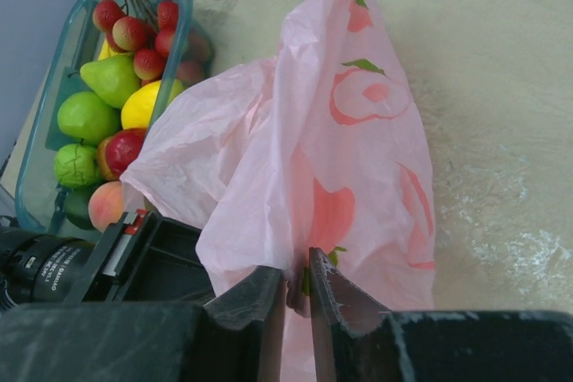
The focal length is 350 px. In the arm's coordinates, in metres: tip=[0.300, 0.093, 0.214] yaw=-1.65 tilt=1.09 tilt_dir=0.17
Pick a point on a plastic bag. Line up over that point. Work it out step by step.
Plastic bag: at (282, 162)
Where the gripper would land: (392, 265)
Error right in the picture: about 0.002 m
Error up in the picture: about 0.036 m
Picture right, in the arm's axes = (cos(yaw), sin(yaw)) = (cos(-1.65), sin(-1.65)) = (-0.079, -0.997)
Picture up, in the arm's axes = (-sin(yaw), cos(yaw)) = (0.997, -0.079)
Move = error right * picture right + error up * picture up = 0.002 * (-0.079, -0.997) + 0.036 * (0.997, -0.079) = (0.036, -0.005) m
Goal = tip + move = (0.300, 0.093) + (0.036, -0.005) = (0.336, 0.088) m
Length of the move = sqrt(0.036^2 + (-0.005)^2) = 0.036 m
Lined up before moving (within 0.02 m)? 0.036 >= 0.02, so no
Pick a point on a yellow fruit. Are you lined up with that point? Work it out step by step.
Yellow fruit: at (137, 111)
Where the gripper would land: (392, 265)
Error right in the picture: about -0.295 m
Error up in the picture: about 0.195 m
Picture right, in the arm's axes = (cos(yaw), sin(yaw)) = (cos(-1.65), sin(-1.65)) = (-0.079, -0.997)
Picture up, in the arm's axes = (-sin(yaw), cos(yaw)) = (0.997, -0.079)
Move = error right * picture right + error up * picture up = -0.295 * (-0.079, -0.997) + 0.195 * (0.997, -0.079) = (0.218, 0.279) m
Goal = tip + move = (0.300, 0.093) + (0.218, 0.279) = (0.518, 0.372) m
Length of the move = sqrt(0.218^2 + 0.279^2) = 0.354 m
Lined up (within 0.02 m)? 0.354 >= 0.02, so no
